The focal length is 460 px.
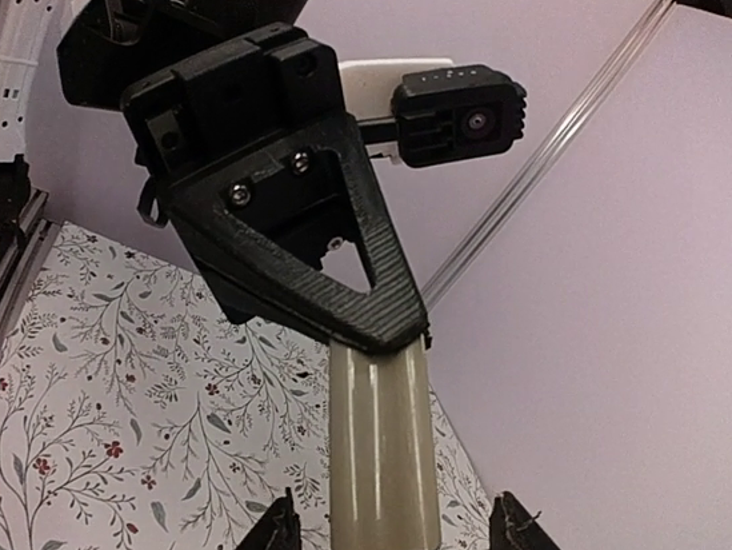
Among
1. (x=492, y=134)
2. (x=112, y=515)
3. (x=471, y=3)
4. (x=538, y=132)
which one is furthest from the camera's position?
(x=538, y=132)

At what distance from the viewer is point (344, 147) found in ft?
0.446

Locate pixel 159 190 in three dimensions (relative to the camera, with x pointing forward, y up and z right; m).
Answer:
(0.131, 0.026, -0.065)

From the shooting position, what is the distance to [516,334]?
75.8cm

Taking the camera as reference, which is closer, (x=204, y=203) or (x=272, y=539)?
(x=272, y=539)

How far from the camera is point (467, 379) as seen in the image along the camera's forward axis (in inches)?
31.75

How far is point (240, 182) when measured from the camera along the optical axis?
13.0 centimetres

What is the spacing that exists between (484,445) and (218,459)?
0.468 m

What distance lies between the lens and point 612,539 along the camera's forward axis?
0.492 metres

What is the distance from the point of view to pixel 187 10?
17.8 centimetres

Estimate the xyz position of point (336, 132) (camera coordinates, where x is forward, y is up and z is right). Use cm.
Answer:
(13.9, 4.5, -0.9)

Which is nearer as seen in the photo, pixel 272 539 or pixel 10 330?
pixel 272 539

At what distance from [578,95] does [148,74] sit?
80.8 centimetres

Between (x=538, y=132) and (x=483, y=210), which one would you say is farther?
(x=483, y=210)

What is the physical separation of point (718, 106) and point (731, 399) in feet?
1.560

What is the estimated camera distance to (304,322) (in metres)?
0.119

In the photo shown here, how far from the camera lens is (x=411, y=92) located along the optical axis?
0.162 m

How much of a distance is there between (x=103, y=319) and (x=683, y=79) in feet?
3.218

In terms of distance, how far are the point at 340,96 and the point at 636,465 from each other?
24.45 inches

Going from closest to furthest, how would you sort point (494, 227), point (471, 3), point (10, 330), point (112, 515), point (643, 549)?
point (112, 515), point (10, 330), point (643, 549), point (471, 3), point (494, 227)

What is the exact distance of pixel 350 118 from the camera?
14.3 centimetres

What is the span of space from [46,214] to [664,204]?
3.208ft

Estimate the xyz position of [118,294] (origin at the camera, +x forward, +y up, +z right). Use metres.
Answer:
(0.537, -0.024, -0.325)
